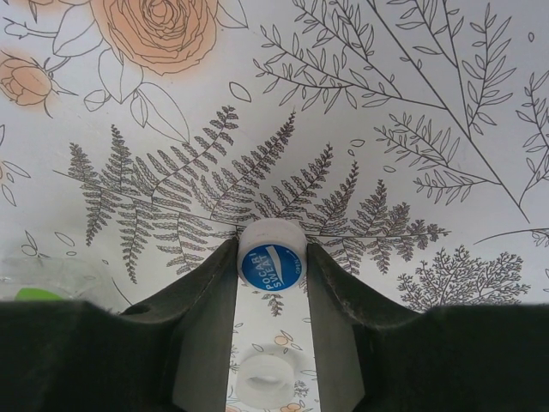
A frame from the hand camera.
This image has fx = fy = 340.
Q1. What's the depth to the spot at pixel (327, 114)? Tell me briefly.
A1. It's 12.1 centimetres away.

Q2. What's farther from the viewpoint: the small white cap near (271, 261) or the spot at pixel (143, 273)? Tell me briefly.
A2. the spot at pixel (143, 273)

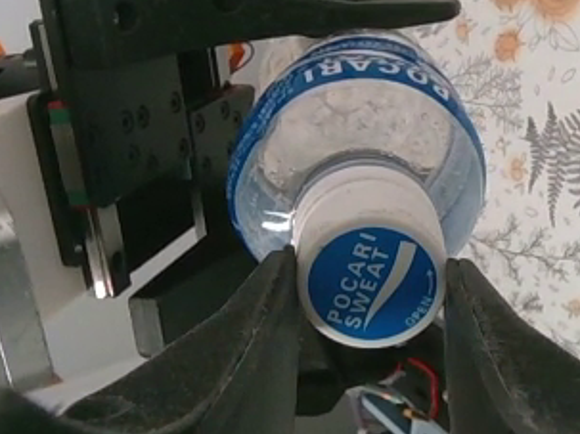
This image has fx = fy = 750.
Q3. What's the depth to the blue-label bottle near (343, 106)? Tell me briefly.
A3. It's 17.0 centimetres away.

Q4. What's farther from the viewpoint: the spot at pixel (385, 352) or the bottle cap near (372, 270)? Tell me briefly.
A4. the spot at pixel (385, 352)

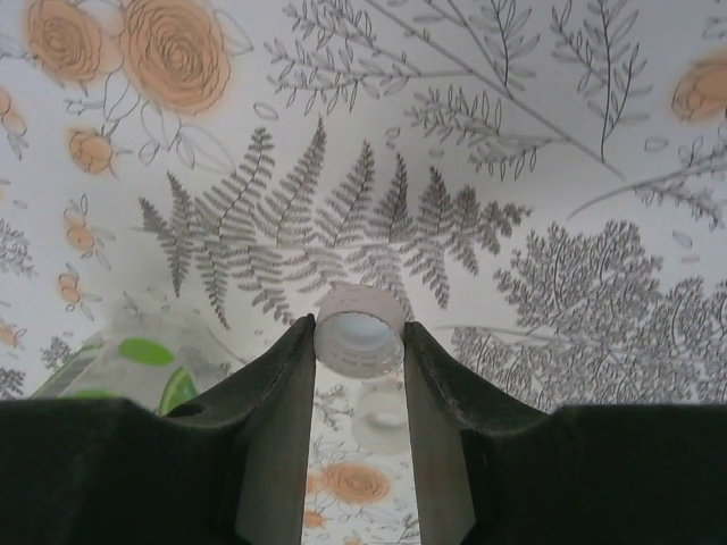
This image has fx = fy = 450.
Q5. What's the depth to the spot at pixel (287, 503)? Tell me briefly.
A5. It's 9.6 centimetres away.

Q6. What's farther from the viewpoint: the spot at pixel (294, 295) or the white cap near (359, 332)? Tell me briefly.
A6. the spot at pixel (294, 295)

